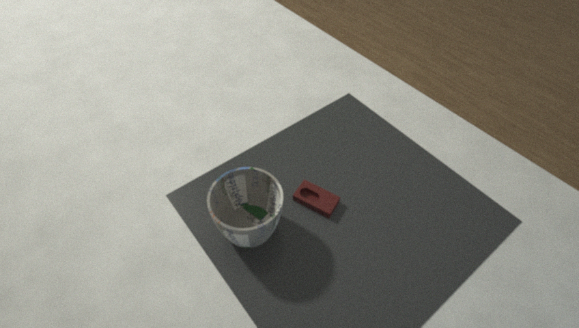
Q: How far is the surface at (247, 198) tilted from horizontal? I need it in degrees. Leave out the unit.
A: 74
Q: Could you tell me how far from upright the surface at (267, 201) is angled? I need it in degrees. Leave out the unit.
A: 15
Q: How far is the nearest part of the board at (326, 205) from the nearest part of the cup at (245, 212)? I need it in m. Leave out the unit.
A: 0.036
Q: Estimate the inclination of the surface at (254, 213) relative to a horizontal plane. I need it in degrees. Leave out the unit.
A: 0
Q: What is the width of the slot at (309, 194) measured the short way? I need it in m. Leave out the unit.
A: 0.017
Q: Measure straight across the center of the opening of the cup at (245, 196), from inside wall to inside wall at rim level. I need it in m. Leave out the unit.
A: 0.088
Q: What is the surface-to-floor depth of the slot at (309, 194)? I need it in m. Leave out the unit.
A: 0.010
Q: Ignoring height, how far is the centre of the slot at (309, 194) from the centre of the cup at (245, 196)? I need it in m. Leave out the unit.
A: 0.097
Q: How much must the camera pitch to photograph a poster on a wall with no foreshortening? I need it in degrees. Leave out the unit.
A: 51
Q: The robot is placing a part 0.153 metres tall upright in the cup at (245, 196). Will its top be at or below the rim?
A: no
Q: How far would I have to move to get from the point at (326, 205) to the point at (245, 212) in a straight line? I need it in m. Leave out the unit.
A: 0.117
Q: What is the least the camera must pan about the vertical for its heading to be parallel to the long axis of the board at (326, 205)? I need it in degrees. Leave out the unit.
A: 60
